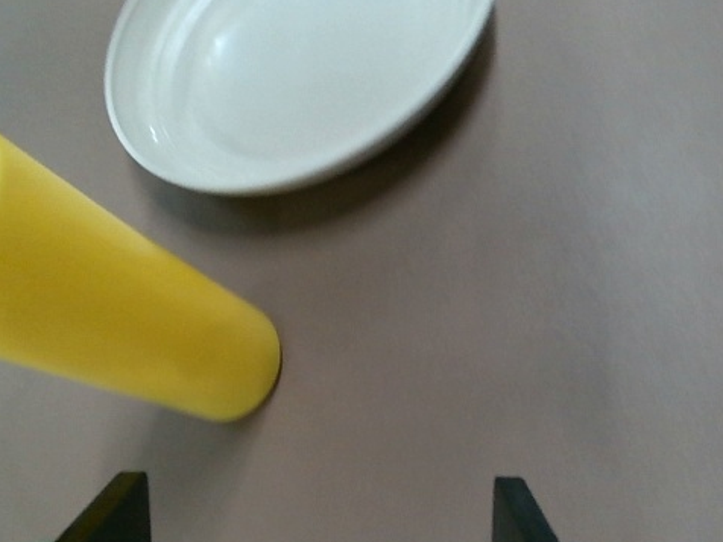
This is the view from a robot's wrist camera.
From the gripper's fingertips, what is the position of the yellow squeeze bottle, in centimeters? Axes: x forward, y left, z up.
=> [-4.3, 6.4, 6.2]
